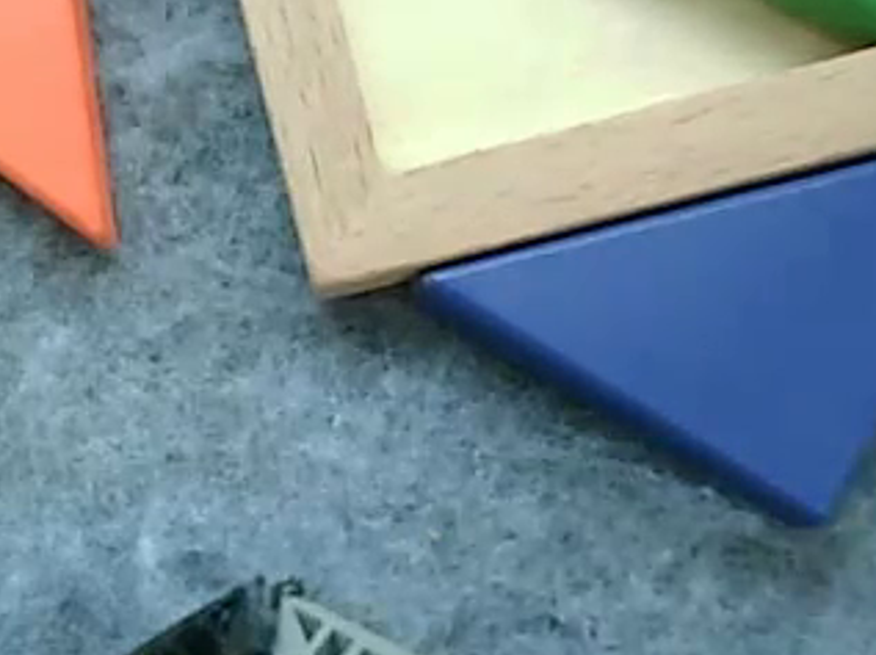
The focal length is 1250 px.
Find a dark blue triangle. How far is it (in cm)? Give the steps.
Position in the image: (758, 324)
Opposite edges: (730, 197), (813, 521)
Span in the image = √((813 - 730)² + (521 - 197)²) = 334 px
Real span ≈ 3.3 cm
Distance from the camera = focal length · real span / span in the image = 1250 · 3.3 / 334 = 12.4 cm
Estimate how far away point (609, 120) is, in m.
0.13
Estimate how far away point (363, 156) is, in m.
0.13
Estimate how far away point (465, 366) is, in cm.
13.3
